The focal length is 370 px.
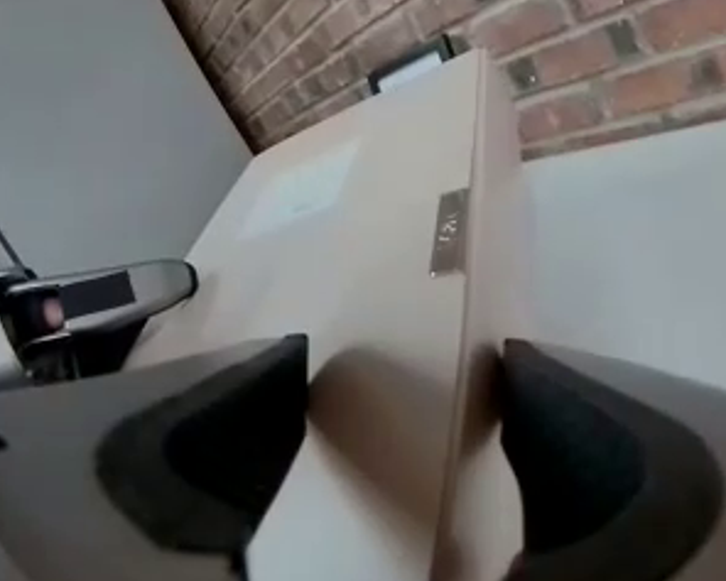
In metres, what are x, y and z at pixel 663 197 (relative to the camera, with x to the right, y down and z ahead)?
(0.257, -0.062, 0.254)

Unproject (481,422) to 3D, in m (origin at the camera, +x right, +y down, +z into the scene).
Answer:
(0.029, 0.034, 0.094)

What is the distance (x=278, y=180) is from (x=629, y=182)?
31.9 centimetres

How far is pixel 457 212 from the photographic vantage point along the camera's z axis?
4.33 inches

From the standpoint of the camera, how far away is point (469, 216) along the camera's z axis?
0.352ft

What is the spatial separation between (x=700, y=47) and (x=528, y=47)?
186mm

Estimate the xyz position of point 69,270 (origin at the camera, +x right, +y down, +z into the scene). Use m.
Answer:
(-0.509, -0.001, 0.583)

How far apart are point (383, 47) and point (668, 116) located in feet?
1.261

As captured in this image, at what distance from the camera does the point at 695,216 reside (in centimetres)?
22.0

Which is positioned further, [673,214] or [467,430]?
[673,214]

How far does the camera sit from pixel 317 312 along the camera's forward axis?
0.127 metres

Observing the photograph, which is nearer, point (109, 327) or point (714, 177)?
point (109, 327)

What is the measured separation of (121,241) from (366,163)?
66.2 centimetres

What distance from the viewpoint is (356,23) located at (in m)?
0.439

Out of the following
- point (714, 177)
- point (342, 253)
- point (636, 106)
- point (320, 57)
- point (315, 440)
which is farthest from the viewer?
point (320, 57)

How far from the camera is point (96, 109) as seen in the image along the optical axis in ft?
1.852

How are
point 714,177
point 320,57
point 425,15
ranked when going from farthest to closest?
point 320,57, point 425,15, point 714,177

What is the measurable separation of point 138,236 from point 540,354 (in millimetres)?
736

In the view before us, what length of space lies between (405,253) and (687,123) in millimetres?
397

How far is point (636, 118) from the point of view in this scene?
0.313 metres

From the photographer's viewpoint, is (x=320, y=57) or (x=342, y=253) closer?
(x=342, y=253)

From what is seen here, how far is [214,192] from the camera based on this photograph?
28.76 inches

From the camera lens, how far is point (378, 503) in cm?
8.9
